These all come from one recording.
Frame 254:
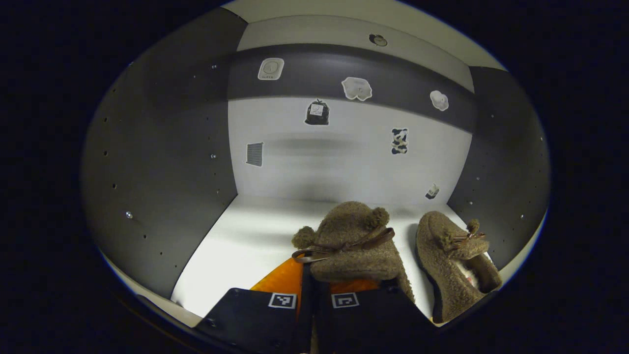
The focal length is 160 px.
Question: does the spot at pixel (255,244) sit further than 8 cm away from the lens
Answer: Yes

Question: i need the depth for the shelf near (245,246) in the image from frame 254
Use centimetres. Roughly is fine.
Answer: Somewhere near 19 cm.

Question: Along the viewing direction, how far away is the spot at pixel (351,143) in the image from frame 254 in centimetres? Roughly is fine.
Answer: It's about 24 cm away.

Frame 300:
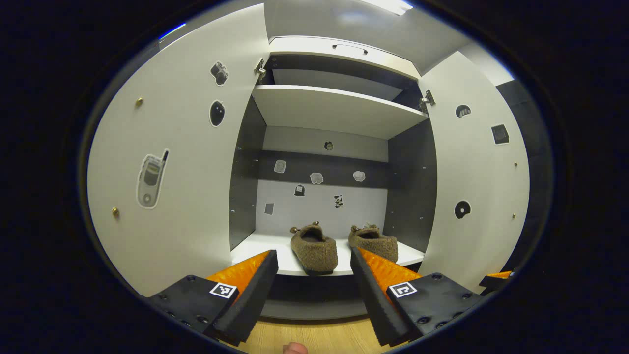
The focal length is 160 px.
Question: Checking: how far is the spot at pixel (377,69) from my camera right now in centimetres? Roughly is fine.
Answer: The spot at pixel (377,69) sits about 34 cm away.

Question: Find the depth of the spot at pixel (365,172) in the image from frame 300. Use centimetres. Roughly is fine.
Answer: The camera is 58 cm from the spot at pixel (365,172) in the image from frame 300.

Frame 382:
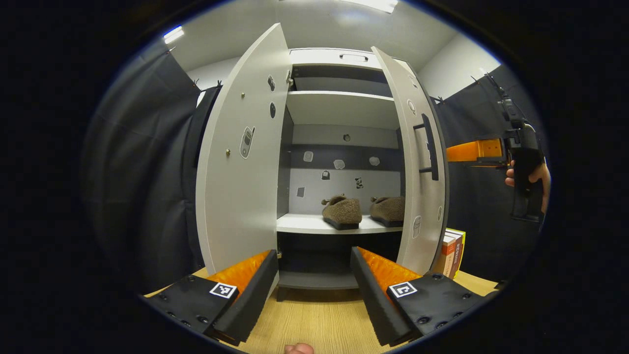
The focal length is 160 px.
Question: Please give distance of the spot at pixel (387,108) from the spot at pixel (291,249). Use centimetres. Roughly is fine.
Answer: Approximately 75 cm.

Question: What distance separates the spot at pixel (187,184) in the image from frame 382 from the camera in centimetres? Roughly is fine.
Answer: About 71 cm from the camera.

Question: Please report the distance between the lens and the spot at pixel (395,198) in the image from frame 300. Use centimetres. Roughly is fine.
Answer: Roughly 51 cm.

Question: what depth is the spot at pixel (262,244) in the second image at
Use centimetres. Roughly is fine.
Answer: That's 40 cm.

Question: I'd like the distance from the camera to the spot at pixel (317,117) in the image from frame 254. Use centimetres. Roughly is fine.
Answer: It's about 22 cm away.

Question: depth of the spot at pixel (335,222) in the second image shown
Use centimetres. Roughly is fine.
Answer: Roughly 57 cm.

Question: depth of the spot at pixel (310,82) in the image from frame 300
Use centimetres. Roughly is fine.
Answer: Looks like 47 cm.

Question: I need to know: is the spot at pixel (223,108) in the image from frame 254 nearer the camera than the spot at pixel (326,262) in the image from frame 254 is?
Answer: No

